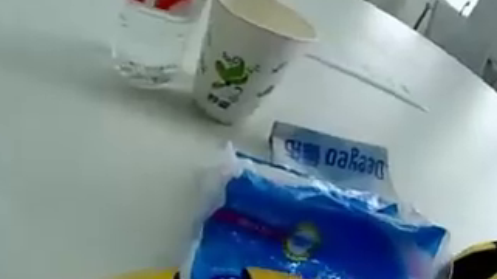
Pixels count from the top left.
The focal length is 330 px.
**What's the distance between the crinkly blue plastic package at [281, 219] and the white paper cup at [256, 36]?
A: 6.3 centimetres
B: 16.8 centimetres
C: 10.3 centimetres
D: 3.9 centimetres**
C: 10.3 centimetres

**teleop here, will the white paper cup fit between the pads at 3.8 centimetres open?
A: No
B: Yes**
A: No

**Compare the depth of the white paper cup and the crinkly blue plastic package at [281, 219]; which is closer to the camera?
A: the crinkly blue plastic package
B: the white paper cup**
A: the crinkly blue plastic package

